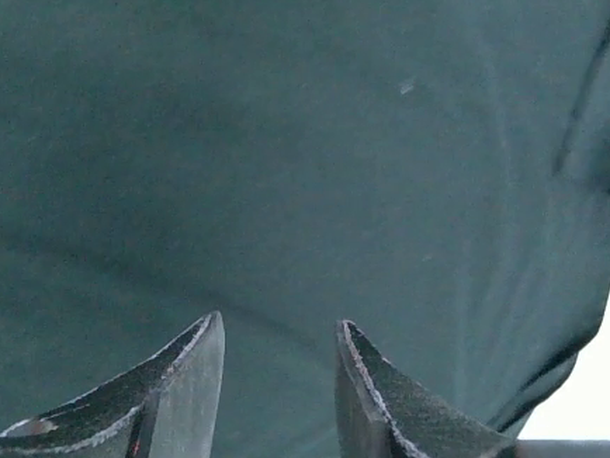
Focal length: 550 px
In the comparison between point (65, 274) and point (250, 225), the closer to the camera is point (65, 274).
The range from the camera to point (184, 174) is twenty-seven centimetres.
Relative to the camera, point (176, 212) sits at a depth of twenty-eight centimetres.
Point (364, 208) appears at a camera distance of thirty-four centimetres.
